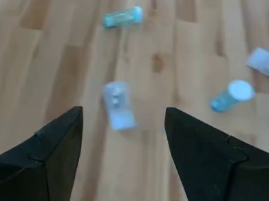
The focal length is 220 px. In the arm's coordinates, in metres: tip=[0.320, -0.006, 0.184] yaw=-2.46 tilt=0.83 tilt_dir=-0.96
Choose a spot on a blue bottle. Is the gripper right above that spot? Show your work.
Blue bottle: at (122, 17)
Spot straight below the gripper: (105, 165)
Error right in the image ≈ 0.028 m
Error up in the image ≈ 0.233 m
Image right, in the arm's axes = (cos(yaw), sin(yaw)) = (cos(-2.46), sin(-2.46)) = (-0.777, -0.630)
Image up, in the arm's axes = (-sin(yaw), cos(yaw)) = (0.630, -0.777)
Move = error right × image right + error up × image up = 0.028 × (-0.777, -0.630) + 0.233 × (0.630, -0.777) = (0.125, -0.199) m
New position = tip + move = (0.320, -0.006) + (0.125, -0.199) = (0.445, -0.205) m
Distance to move = √(0.125² + (-0.199)²) = 0.235 m
Lined up (within 0.02 m)? 0.235 ≥ 0.02, so no
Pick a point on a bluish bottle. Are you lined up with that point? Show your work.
Bluish bottle: at (117, 105)
Spot straight below the gripper: (105, 165)
Error right in the image ≈ 0.015 m
Error up in the image ≈ 0.074 m
Image right, in the arm's axes = (cos(yaw), sin(yaw)) = (cos(-2.46), sin(-2.46)) = (-0.777, -0.630)
Image up, in the arm's axes = (-sin(yaw), cos(yaw)) = (0.630, -0.777)
Move = error right × image right + error up × image up = 0.015 × (-0.777, -0.630) + 0.074 × (0.630, -0.777) = (0.035, -0.067) m
New position = tip + move = (0.320, -0.006) + (0.035, -0.067) = (0.355, -0.073) m
Distance to move = √(0.035² + (-0.067)²) = 0.076 m
Lined up (within 0.02 m)? 0.076 ≥ 0.02, so no
